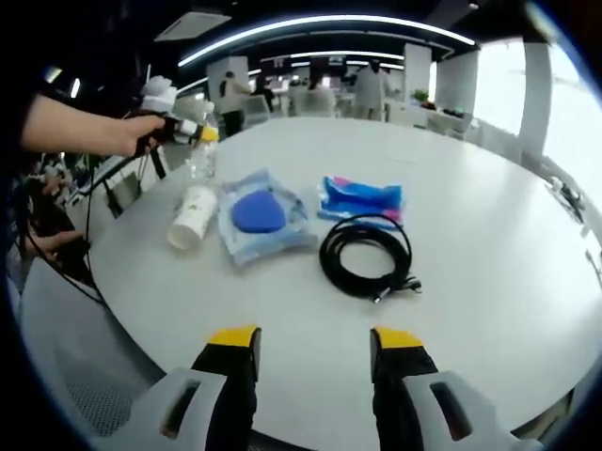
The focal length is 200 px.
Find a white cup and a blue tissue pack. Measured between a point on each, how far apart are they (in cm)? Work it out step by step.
White cup: at (186, 230), depth ≈ 22.7 cm
Blue tissue pack: at (256, 241), depth ≈ 24.6 cm
Difference in the image plane ≈ 9.7 cm
Depth difference = 24.6 - 22.7 = 1.9 cm
Distance = √(difference in the image plane² + depth difference²) = √(9.7² + 1.9²) = 9.9 cm
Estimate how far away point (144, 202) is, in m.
0.40
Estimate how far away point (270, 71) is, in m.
2.49
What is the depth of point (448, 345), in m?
0.14
